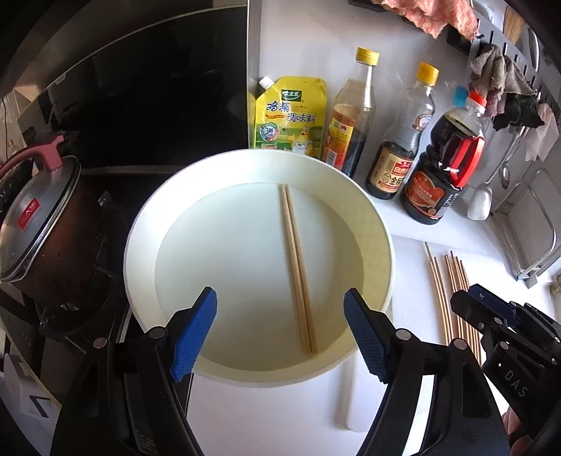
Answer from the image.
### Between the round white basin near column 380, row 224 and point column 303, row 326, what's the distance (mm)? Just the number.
141

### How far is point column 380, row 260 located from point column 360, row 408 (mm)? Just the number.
170

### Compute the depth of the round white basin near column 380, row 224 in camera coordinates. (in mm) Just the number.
228

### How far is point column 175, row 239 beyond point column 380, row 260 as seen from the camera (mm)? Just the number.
42

